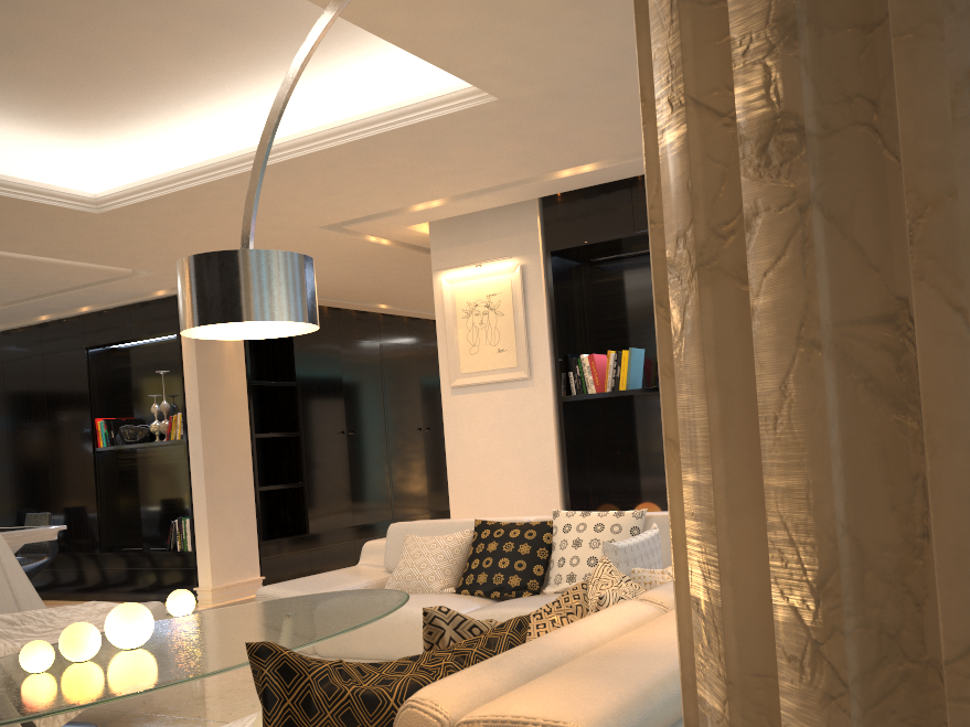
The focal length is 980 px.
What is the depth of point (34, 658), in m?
2.74
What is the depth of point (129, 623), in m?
2.98
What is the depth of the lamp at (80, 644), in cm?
290.2
